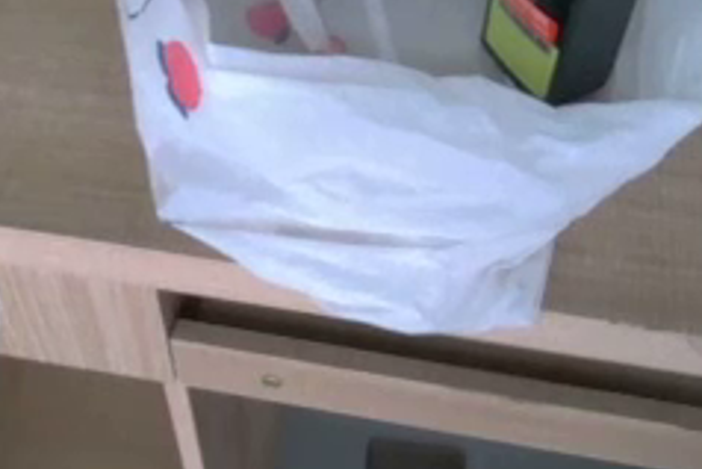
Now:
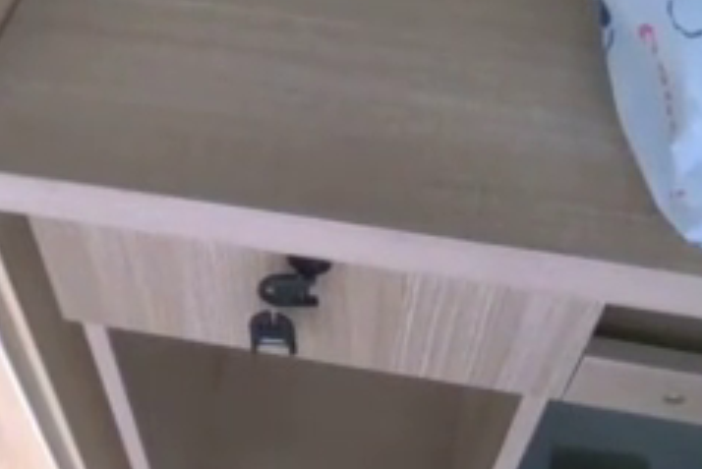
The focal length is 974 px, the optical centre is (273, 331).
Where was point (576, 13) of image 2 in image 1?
hidden
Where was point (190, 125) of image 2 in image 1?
out of view
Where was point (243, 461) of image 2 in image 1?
[38, 453]
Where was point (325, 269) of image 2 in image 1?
out of view
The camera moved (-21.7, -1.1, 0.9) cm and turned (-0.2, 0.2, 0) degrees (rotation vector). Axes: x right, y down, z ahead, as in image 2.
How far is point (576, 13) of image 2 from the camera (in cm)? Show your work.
Same point in image 1: hidden, so can't triangulate
Estimated depth ≈ 50.2 cm
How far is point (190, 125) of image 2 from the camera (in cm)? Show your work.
Same point in image 1: out of view, so can't triangulate
Estimated depth ≈ 45.6 cm
